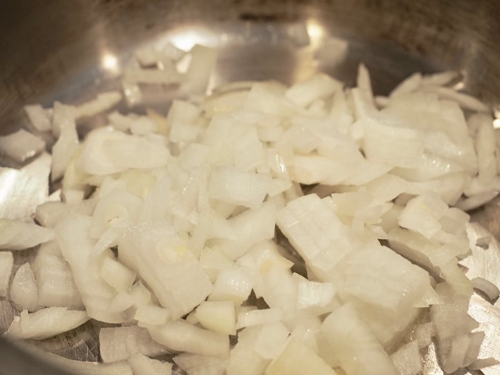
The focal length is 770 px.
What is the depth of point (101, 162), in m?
0.20
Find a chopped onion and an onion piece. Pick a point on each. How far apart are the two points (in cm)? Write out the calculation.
Chopped onion: pixel (46, 323), depth ≈ 17.7 cm
Onion piece: pixel (85, 266), depth ≈ 18.0 cm
Difference across the image ≈ 1.5 cm
Depth difference = 18.0 − 17.7 = 0.3 cm
Straight-line distance = √(difference across the image² + depth difference²) = √(1.5² + 0.3²) = 1.5 cm
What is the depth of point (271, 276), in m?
0.18
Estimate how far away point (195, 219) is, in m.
0.18
